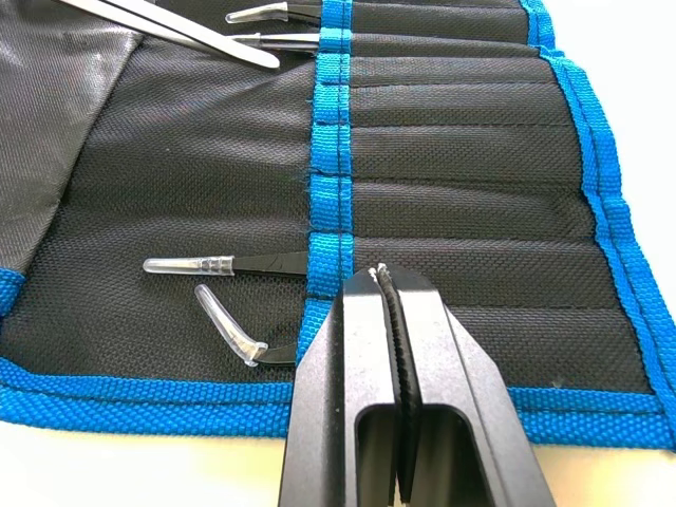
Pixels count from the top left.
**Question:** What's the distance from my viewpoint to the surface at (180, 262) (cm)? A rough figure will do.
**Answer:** It's about 12 cm away.

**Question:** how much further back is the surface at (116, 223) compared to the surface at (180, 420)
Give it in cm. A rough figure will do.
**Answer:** Roughly 3 cm farther from the camera.

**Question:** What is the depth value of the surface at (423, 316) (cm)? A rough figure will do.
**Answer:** About 7 cm from the camera.

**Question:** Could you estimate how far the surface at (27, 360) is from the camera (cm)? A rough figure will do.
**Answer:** I'd estimate 11 cm.

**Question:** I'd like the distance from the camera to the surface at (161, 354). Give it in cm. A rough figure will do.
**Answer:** Looks like 11 cm.

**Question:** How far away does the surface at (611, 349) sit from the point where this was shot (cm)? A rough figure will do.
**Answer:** 10 cm, roughly.

